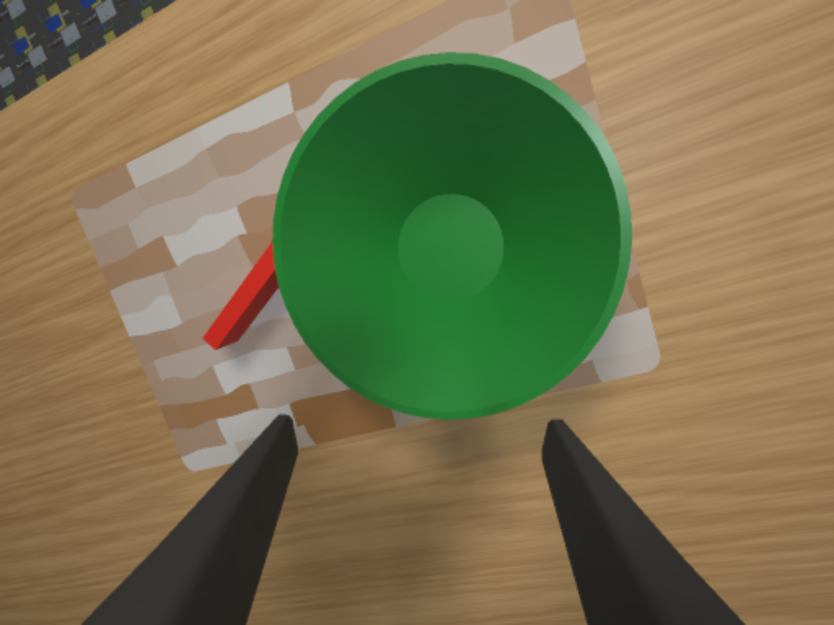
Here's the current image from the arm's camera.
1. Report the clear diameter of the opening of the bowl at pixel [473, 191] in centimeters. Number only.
14.4
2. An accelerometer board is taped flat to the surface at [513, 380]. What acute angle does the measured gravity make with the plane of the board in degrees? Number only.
40
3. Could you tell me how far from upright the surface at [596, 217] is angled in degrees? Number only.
40
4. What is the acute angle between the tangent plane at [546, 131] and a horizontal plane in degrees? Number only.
50
